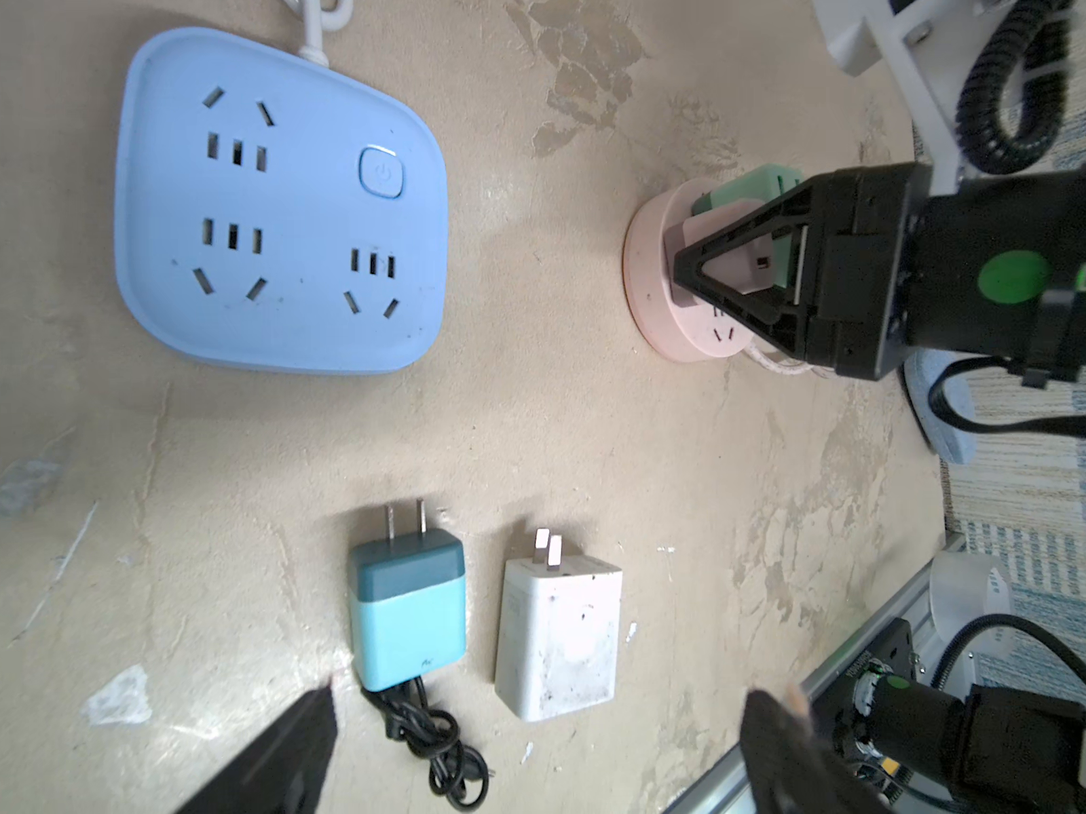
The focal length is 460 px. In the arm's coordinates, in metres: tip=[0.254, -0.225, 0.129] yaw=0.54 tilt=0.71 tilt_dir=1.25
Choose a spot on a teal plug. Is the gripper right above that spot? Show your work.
Teal plug: pixel (409, 572)
Spot straight below the gripper: (395, 519)
Offset right in the picture ≈ -0.002 m
Offset up in the picture ≈ -0.011 m
Picture right, in the arm's axes = (cos(yaw), sin(yaw)) = (cos(0.54), sin(0.54)) = (0.858, 0.514)
Picture up, in the arm's axes = (-sin(yaw), cos(yaw)) = (-0.514, 0.858)
Move = offset right × picture right + offset up × picture up = -0.002 × (0.858, 0.514) + (-0.011) × (-0.514, 0.858) = (0.004, -0.010) m
New position = tip + move = (0.254, -0.225) + (0.004, -0.010) = (0.258, -0.235) m
Distance to move = √(0.004² + (-0.010)²) = 0.011 m
Lined up (within 0.02 m)? 0.011 < 0.02, so yes
